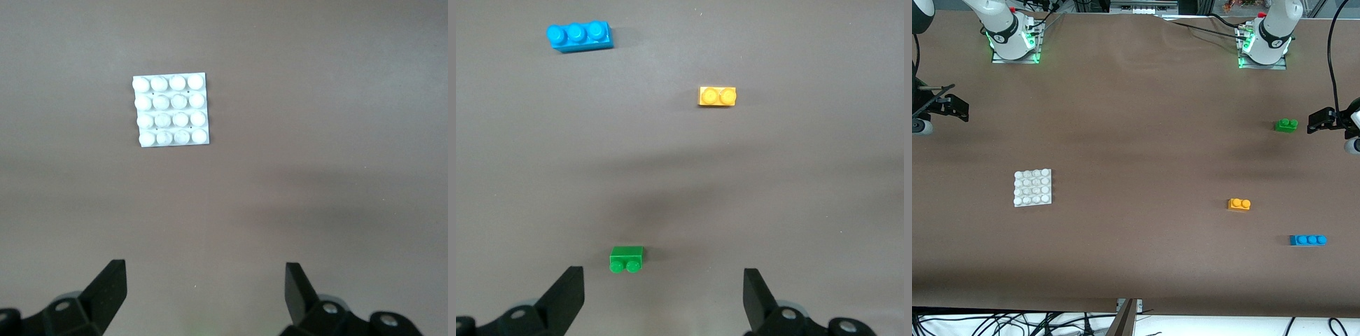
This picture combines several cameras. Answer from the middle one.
(1) I'm curious how wide the green two-stud brick seen at (627, 258) is. I need it in metres. A rough figure will do. Digits only.
Solution: 0.05
(2) How long is the green two-stud brick seen at (627, 258)? I need it in metres. A rough figure will do. Digits only.
Solution: 0.07
(3) The green two-stud brick seen at (627, 258) is how far from the camera? I need it in metres. A rough figure will do. Digits only.
Solution: 0.54
